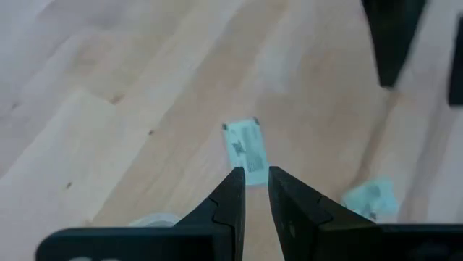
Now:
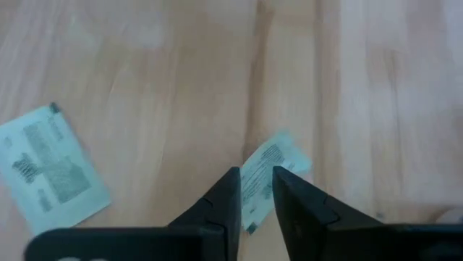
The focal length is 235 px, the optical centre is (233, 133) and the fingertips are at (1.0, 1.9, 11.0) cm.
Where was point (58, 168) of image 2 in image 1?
[251, 153]
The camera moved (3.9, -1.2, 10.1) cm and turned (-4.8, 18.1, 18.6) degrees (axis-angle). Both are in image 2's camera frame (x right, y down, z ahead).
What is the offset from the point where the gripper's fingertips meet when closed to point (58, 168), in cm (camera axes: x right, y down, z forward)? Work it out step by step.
In image 1: (251, 153)
Lens distortion: small
Without the rotation = (251, 153) rotated by (4.8, -18.1, -18.6) degrees = (179, 139)
Shift in x = 179 - 58 = 121 px
Pixels from centre = 179 - 233 = -54 px
Depth = (focal length * move right - pixels from centre * move ahead) / shift = (235 * 3.9 - (-54) * 10.1) / 121 = (916.5 - (-545.4)) / 121 = 1461.9 / 121 = 12.1 cm
Right of the camera = (x - centre x) * depth / focal length = (58 - 233) * 12.1 / 235 = -9.0 cm
Down from the camera = (y - centre y) * depth / focal length = (168 - 133) * 12.1 / 235 = 1.8 cm
Offset = (right, down, depth) - fingertips = (-9.0, 1.8, 12.1) - (1.0, 1.9, 11.0) = (-10.0, -0.1, 1.1) cm
If I closed now, would that point be between the fingertips? no
